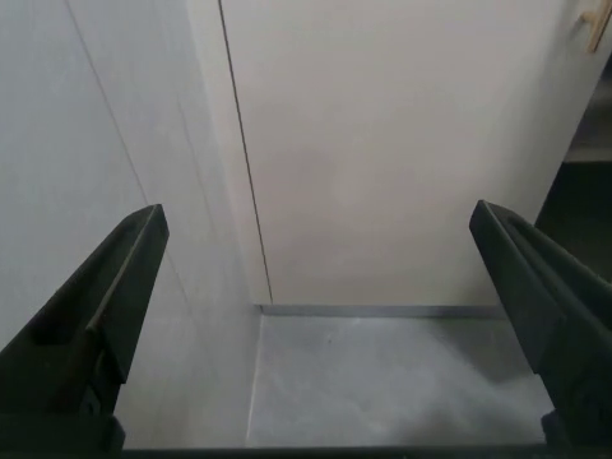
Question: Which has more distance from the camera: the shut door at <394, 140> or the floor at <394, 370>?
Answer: floor

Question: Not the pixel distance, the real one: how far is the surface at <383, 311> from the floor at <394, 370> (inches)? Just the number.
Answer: 5.3

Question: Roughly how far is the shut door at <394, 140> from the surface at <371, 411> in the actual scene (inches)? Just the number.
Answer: 18.7

